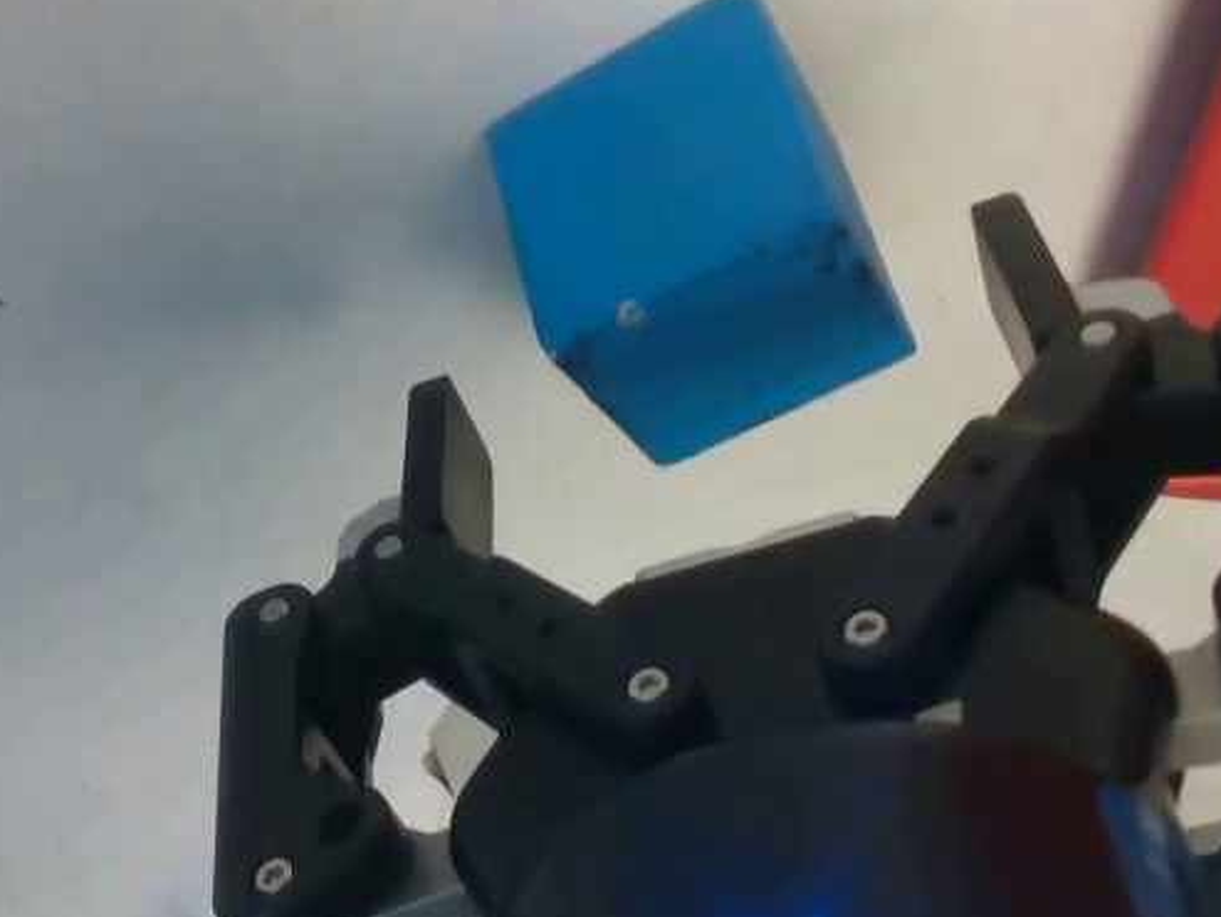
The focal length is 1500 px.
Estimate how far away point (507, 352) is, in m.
0.315
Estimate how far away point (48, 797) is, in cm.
46.6
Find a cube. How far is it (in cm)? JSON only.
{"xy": [700, 223], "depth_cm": 22.8}
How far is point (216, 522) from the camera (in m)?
0.350
